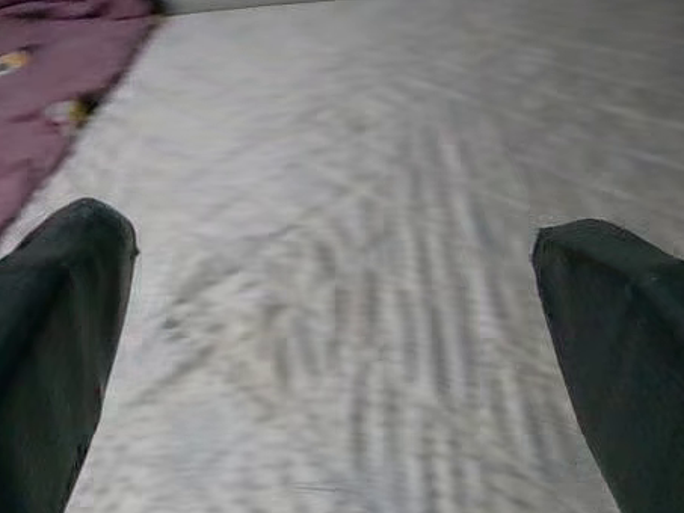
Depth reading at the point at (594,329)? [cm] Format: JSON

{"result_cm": 9.0}

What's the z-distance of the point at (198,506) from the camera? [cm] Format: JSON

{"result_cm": 47.9}

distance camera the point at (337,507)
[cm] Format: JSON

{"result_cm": 47.3}

